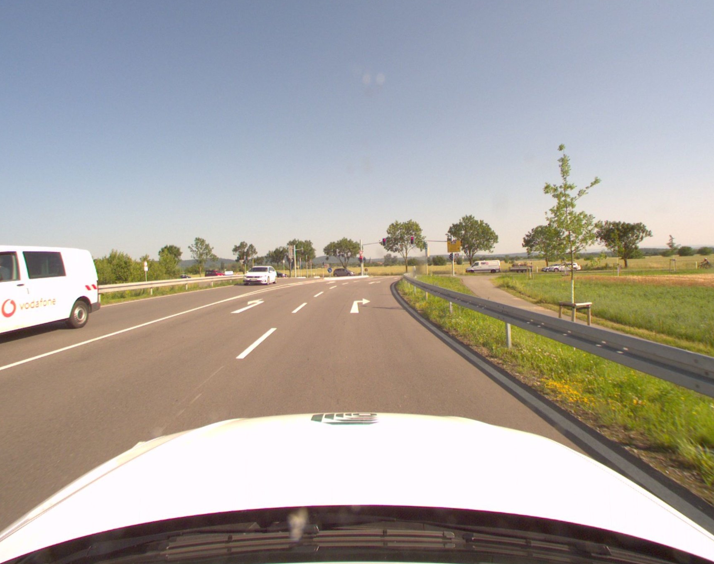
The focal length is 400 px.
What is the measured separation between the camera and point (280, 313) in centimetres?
1226

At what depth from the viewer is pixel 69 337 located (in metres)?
8.38

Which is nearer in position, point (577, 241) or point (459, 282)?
point (577, 241)

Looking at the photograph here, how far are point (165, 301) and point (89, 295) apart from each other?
6.85m

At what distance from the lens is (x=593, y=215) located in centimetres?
1046

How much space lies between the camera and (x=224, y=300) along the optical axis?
16841mm

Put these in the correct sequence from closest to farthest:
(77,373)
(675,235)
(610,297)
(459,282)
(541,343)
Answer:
(77,373) → (541,343) → (610,297) → (459,282) → (675,235)

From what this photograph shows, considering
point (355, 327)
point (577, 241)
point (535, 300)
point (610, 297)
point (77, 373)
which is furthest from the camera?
point (535, 300)

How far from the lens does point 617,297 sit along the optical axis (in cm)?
2925

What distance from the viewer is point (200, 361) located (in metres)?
6.34

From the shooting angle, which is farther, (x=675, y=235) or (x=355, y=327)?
(x=675, y=235)

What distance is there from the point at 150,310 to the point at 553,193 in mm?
13282

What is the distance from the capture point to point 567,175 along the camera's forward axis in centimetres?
1150

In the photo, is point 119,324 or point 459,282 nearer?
point 119,324

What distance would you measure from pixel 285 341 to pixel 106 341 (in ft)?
11.9

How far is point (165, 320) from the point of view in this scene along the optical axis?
10916 millimetres

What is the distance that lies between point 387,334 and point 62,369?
5.67m

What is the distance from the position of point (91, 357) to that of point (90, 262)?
458cm

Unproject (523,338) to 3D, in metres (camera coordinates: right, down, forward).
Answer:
(3.01, 1.01, 7.57)

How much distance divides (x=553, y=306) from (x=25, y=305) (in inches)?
1108

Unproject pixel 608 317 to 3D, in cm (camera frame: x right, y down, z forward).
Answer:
(1363, 186, 2279)

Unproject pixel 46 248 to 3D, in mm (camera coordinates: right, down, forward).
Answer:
(-7165, -761, 8908)

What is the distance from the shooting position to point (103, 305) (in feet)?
34.5
